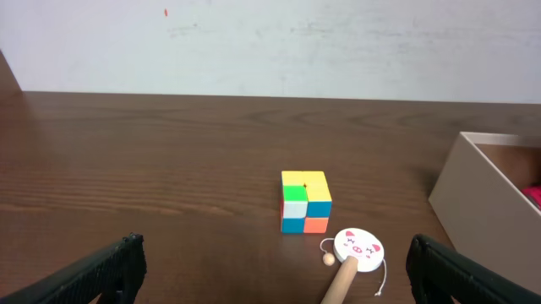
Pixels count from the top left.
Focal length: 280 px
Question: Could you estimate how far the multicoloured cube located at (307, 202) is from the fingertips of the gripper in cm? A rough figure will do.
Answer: 19 cm

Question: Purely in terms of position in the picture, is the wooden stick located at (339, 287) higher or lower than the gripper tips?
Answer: Lower

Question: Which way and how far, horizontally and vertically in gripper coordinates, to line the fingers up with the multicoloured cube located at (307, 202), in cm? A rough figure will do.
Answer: Right by 3 cm; down by 10 cm

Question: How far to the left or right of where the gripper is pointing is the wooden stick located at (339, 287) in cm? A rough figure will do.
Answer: Right by 6 cm

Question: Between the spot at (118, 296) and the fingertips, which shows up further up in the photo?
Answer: The fingertips

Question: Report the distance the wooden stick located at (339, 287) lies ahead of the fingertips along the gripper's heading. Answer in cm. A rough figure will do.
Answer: 9 cm

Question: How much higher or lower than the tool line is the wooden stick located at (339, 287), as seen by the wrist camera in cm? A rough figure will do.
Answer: Down by 14 cm

